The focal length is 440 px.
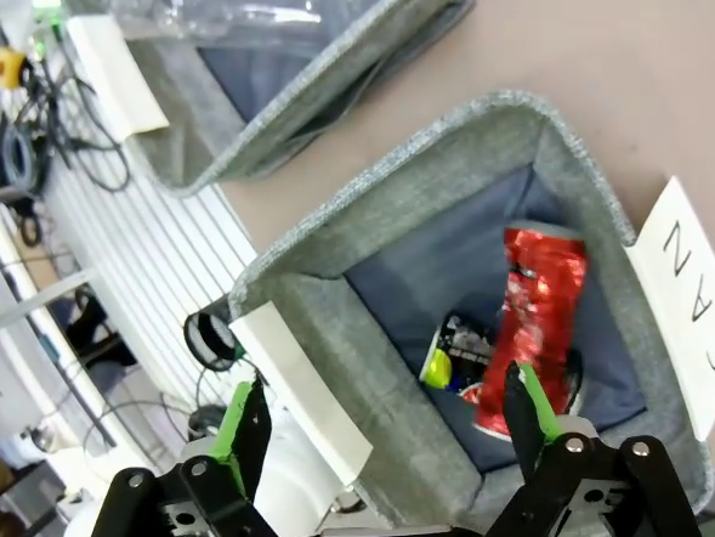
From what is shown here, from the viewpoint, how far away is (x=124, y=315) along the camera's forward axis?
0.709m

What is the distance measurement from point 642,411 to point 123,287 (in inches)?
29.29

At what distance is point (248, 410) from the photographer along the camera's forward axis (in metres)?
0.125

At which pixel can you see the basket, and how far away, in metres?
[380, 356], 0.340 metres

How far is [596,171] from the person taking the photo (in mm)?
169

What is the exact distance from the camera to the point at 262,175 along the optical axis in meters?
0.336

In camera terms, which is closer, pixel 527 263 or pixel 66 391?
pixel 527 263

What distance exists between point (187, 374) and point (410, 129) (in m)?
0.581

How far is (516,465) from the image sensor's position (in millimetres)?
333

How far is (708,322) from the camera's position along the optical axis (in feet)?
0.626

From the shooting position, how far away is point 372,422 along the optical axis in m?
0.324

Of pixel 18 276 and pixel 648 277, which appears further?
pixel 18 276

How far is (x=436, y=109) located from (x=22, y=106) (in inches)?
28.96

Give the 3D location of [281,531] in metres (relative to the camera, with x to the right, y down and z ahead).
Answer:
(-0.073, 0.246, 0.363)

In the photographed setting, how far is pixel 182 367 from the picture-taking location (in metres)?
0.692

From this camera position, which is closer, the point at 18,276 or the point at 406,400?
the point at 406,400

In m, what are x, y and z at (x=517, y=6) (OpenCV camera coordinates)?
(0.101, -0.169, 0.238)

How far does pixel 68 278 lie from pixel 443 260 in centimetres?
70.5
